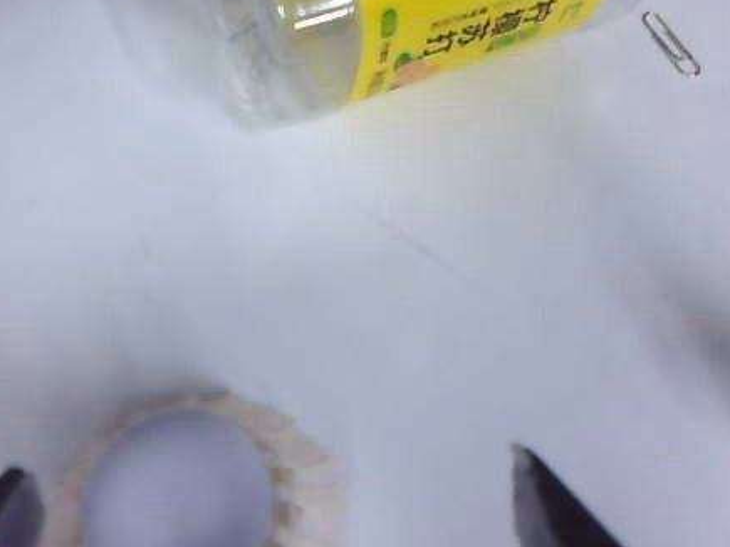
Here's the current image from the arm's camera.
[request] Give me the range from the camera to the paper clip at pixel 670,41.
[reply] approx. 10.3 inches
[request] How far to the left or right of where the gripper is pointing is the paper clip at pixel 670,41?
[reply] 4.7 inches to the right
